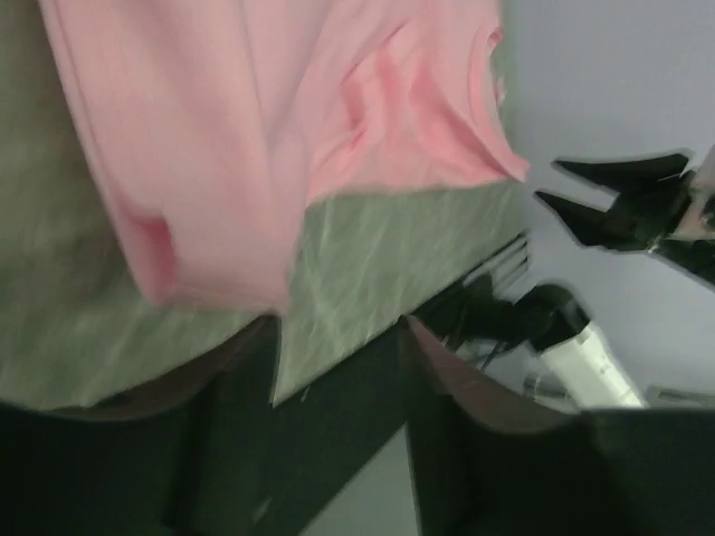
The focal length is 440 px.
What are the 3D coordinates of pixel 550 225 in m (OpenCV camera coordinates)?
(0.347, -0.082, 0.777)

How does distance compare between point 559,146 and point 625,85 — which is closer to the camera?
point 625,85

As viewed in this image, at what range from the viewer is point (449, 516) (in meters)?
0.073

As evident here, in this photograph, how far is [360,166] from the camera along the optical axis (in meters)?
0.400

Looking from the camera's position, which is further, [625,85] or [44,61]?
[625,85]

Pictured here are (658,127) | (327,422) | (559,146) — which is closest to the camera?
(327,422)

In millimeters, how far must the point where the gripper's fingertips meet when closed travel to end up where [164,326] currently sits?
165

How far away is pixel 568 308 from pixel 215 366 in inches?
19.41

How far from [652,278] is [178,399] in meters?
0.820

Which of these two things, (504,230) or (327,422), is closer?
(327,422)

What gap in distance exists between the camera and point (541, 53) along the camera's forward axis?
0.696 m

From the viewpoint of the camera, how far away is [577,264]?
772 mm

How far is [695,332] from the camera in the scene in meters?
0.699

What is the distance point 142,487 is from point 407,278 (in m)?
0.433

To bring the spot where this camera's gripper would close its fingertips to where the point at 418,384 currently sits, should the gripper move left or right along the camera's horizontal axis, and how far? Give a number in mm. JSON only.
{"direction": "right", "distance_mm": 21}

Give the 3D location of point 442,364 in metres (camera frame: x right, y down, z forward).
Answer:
(0.020, 0.021, 0.098)

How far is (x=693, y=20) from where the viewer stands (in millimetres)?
584

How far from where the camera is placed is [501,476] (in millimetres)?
53

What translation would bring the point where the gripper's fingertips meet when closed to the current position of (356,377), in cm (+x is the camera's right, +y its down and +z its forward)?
(0.7, 8.6, 27.2)

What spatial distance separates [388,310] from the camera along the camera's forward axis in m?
0.459

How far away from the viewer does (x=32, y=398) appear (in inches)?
8.55

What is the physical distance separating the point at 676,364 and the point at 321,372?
672 mm

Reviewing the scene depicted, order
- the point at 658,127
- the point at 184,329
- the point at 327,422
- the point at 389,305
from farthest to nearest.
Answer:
the point at 658,127
the point at 389,305
the point at 327,422
the point at 184,329

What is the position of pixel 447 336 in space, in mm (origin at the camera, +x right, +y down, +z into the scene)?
(118, 85, 562)

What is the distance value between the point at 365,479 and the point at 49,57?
431 mm

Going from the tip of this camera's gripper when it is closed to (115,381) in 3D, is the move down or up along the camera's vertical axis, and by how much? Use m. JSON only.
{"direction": "down", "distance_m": 0.046}

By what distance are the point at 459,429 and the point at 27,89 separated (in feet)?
0.818
